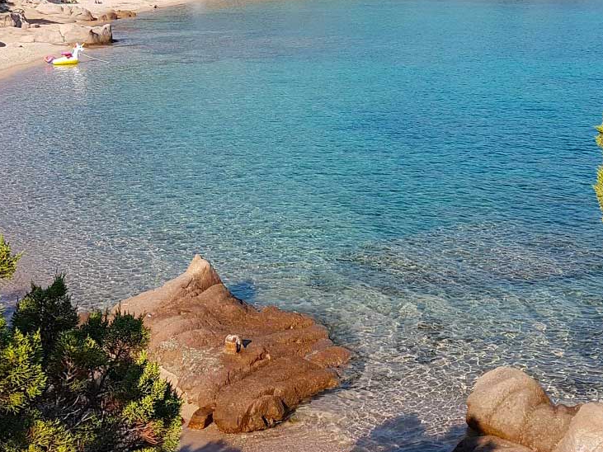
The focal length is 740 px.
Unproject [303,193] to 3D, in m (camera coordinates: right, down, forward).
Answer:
(0.11, -1.36, 29.96)

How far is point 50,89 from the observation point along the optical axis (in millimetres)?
48077

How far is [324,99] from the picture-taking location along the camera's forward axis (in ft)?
152

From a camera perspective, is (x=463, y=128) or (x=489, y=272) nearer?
(x=489, y=272)

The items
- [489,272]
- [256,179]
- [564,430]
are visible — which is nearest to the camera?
[564,430]

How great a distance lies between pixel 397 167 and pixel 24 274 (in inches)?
675

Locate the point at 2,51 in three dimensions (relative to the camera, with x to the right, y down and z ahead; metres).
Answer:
(-23.72, -13.90, 58.05)

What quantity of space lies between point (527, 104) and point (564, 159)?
11.2m

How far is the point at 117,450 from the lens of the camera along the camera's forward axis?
8315 millimetres

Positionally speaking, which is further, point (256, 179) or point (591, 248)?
point (256, 179)

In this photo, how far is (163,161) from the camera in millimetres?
34210

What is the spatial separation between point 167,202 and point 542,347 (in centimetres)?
1563

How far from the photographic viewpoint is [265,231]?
86.5 ft

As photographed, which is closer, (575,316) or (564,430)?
(564,430)

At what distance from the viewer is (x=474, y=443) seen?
14914 millimetres

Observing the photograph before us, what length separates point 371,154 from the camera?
35069 mm

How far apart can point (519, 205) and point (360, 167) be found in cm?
785

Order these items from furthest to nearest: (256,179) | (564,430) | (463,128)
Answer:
(463,128)
(256,179)
(564,430)

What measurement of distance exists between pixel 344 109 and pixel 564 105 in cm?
1298

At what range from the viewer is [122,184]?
31063 millimetres

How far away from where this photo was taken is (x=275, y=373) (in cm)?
1726

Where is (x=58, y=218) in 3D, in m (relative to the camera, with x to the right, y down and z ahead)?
(-8.85, -0.30, 27.13)

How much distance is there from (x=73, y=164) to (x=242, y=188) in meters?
8.61
